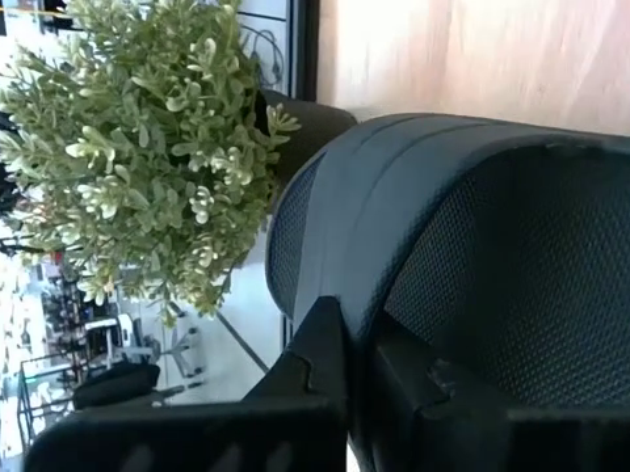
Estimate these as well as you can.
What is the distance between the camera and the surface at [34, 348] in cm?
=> 407.5 cm.
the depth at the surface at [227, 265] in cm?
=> 23.1 cm.
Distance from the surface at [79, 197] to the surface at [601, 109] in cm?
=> 23.1 cm.
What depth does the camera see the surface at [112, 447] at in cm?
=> 3.5 cm.
